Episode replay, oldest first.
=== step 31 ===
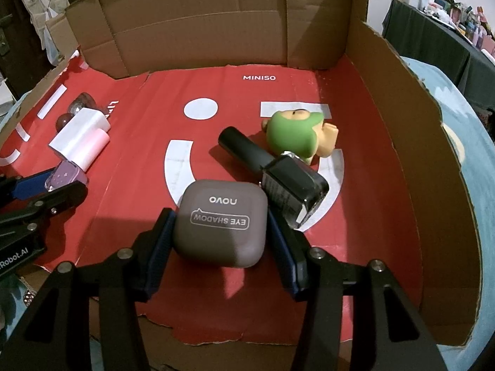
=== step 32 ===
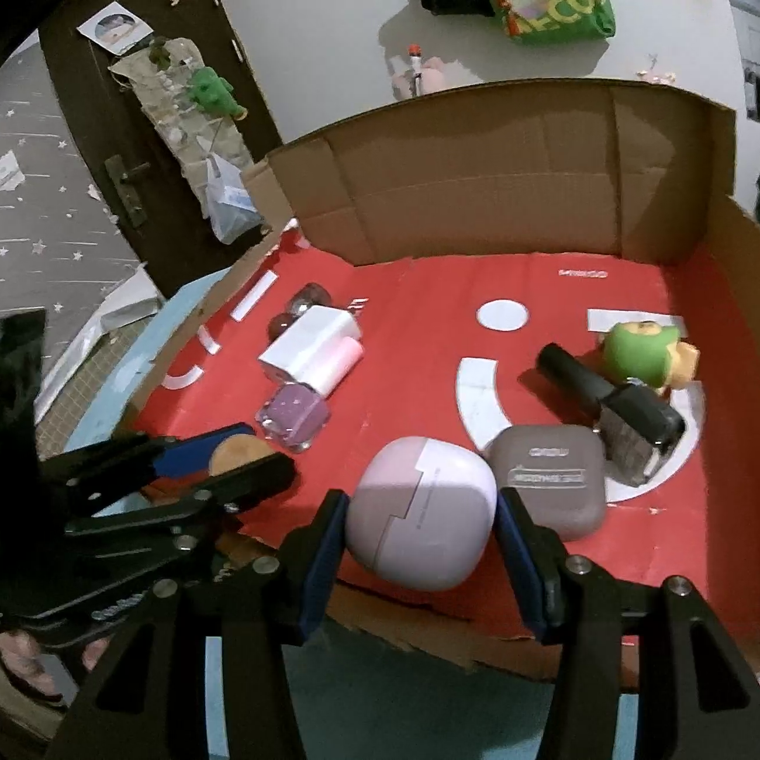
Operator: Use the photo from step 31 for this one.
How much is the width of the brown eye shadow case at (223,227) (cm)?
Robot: 4.7
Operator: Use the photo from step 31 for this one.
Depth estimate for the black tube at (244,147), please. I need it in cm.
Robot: 13.3
